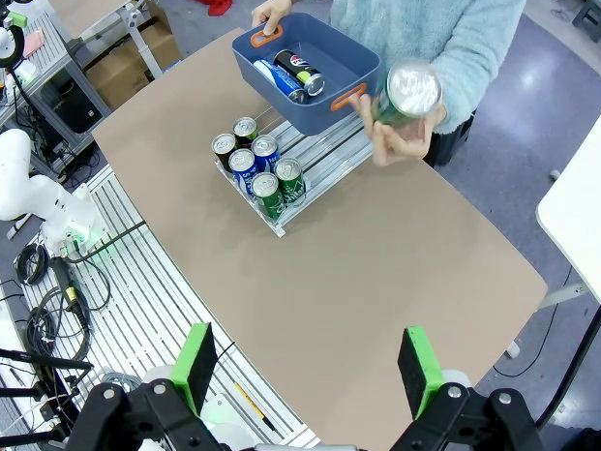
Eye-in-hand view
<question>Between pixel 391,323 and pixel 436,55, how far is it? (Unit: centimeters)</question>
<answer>58.3 centimeters.</answer>
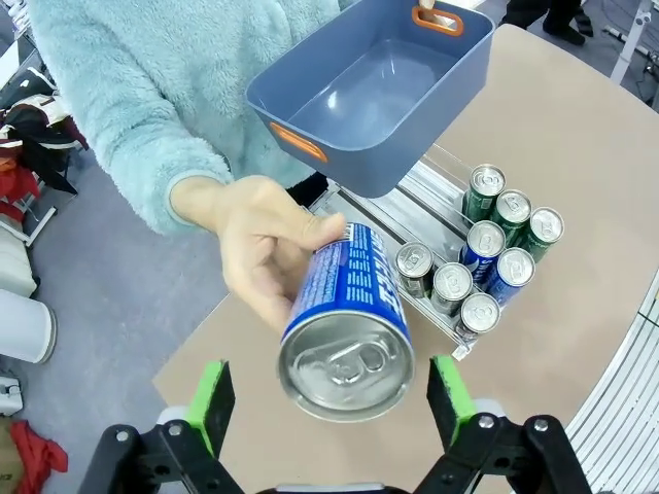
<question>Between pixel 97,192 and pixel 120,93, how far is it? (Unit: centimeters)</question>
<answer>215.3 centimeters.</answer>
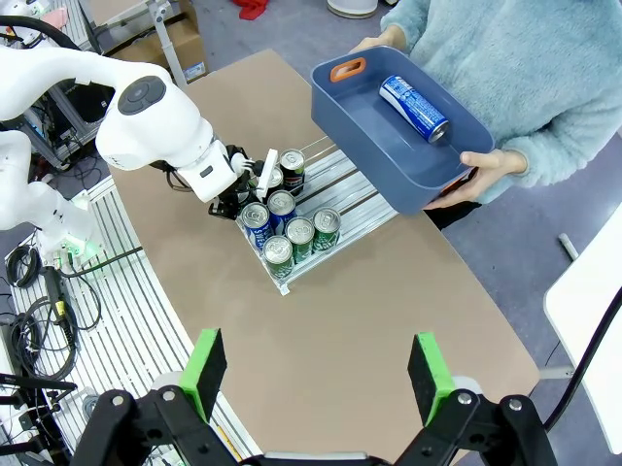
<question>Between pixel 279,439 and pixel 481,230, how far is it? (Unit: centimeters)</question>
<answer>157.3 centimeters.</answer>
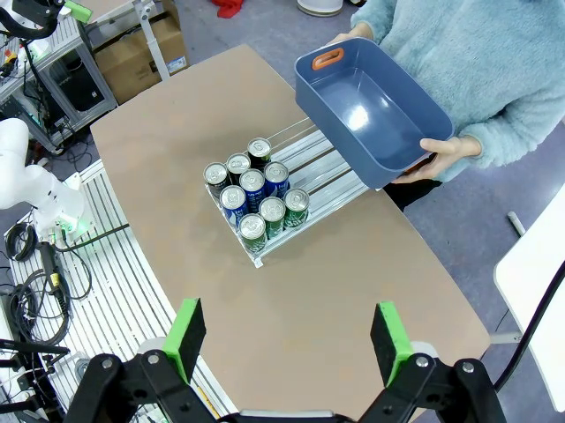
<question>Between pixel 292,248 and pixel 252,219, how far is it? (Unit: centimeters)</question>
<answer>16.4 centimeters.</answer>
